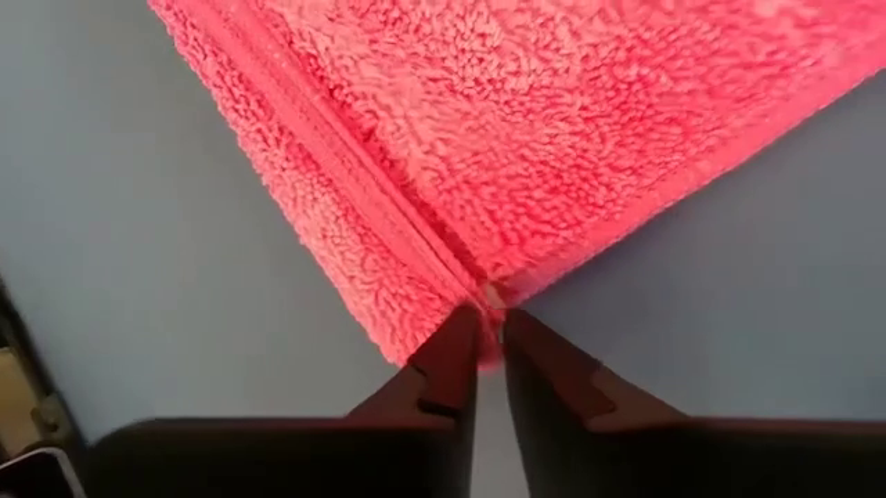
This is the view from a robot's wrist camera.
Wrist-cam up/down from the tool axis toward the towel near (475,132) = up
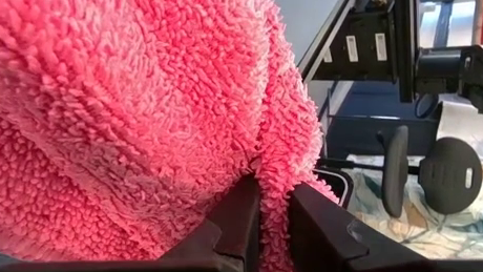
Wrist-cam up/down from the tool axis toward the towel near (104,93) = up
